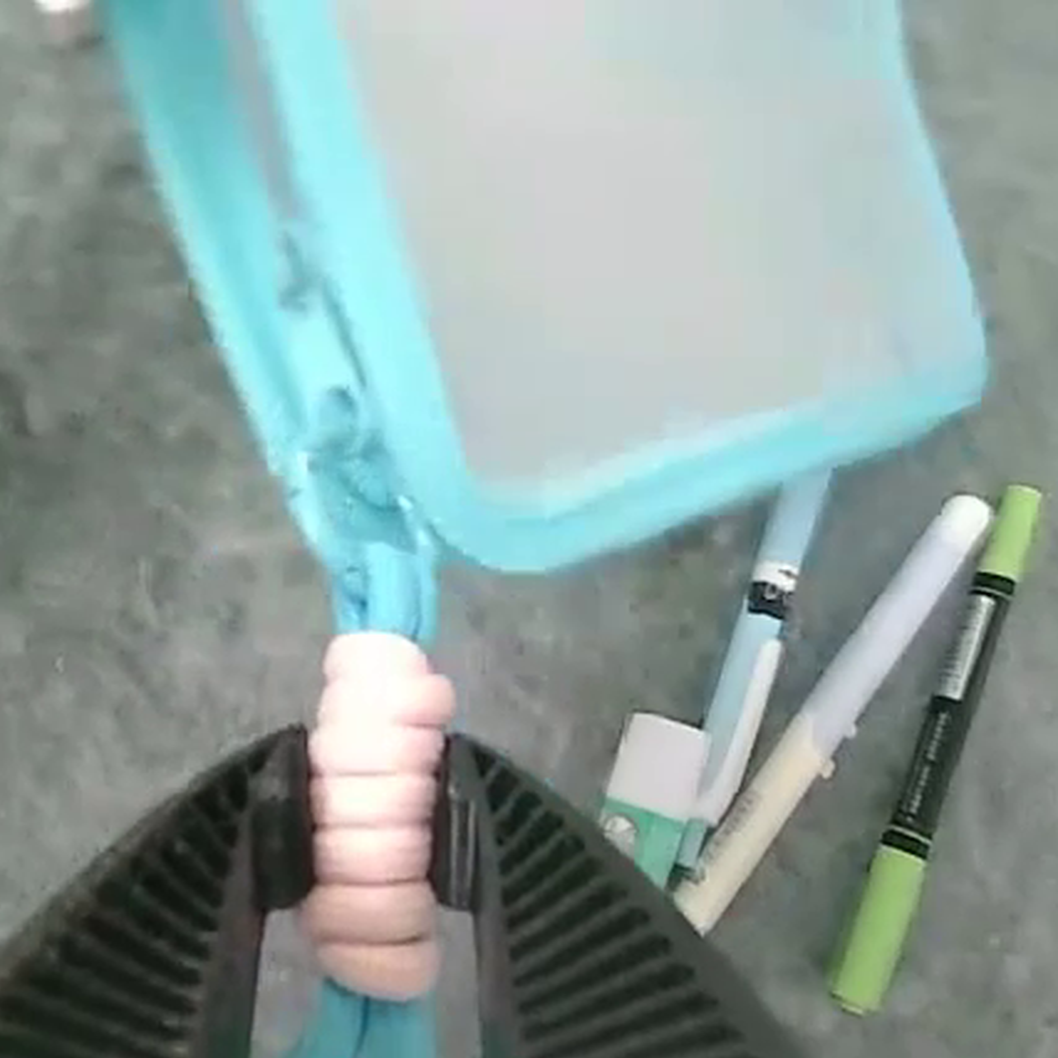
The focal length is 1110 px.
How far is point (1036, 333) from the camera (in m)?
0.30
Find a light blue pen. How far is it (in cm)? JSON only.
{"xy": [766, 620], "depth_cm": 27.6}
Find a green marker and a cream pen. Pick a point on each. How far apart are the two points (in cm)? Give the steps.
Green marker: pixel (925, 756), depth ≈ 27.9 cm
Cream pen: pixel (838, 702), depth ≈ 27.7 cm
Difference across the image ≈ 2.6 cm
Depth difference = 27.9 - 27.7 = 0.2 cm
Straight-line distance = sqrt(difference across the image^2 + depth difference^2) = sqrt(2.6^2 + 0.2^2) = 2.6 cm
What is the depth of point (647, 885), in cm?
10.6
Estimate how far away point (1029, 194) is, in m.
0.30
